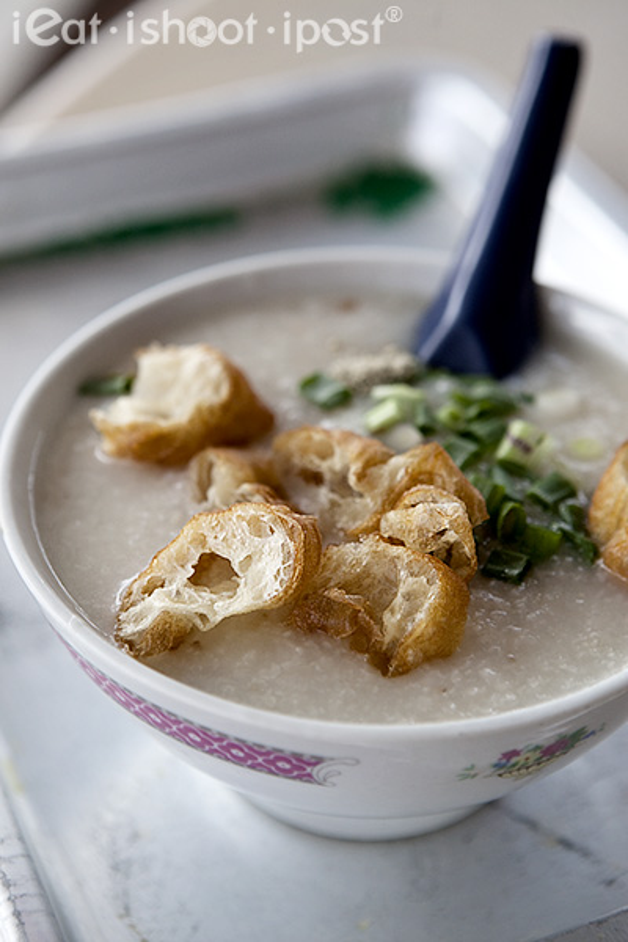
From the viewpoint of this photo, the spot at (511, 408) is 17in away.
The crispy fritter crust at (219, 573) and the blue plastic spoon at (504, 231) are 6in apart.
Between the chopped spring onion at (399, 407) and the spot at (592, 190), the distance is 8in.
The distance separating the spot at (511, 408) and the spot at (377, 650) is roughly 4in.
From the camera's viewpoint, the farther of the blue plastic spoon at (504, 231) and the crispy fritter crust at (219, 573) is the blue plastic spoon.
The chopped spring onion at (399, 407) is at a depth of 17in.
